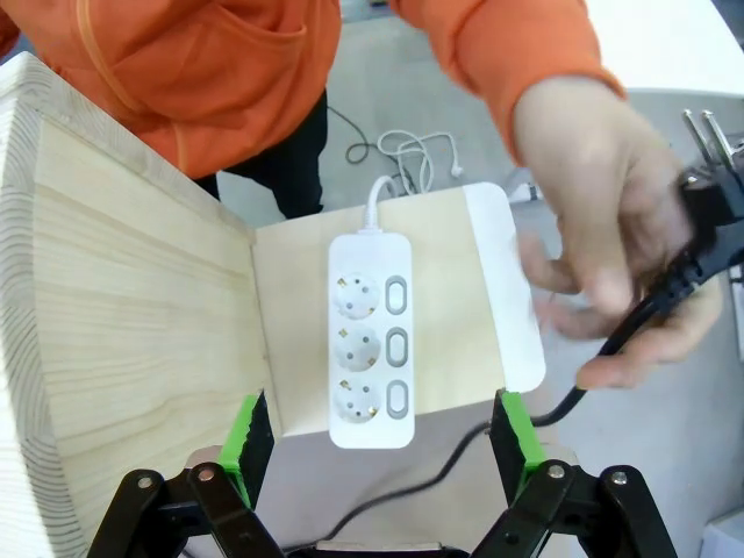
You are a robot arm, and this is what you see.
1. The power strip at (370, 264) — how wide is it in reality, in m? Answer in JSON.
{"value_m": 0.067}
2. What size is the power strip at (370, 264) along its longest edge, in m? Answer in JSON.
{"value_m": 0.176}
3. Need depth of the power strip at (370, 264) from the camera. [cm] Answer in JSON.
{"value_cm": 34.1}
